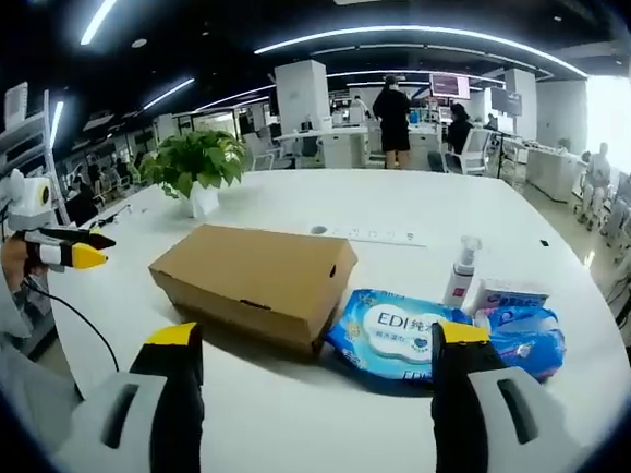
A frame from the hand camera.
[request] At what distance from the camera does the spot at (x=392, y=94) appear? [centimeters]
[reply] about 218.1 cm
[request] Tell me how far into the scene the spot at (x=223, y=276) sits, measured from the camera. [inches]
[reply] about 10.9 in
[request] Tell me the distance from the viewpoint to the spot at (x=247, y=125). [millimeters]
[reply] about 5709 mm
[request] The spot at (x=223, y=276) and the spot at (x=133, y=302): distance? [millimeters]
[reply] about 293 mm
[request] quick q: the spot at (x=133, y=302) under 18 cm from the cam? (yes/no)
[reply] no
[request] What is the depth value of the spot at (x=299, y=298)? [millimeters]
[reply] about 235 mm
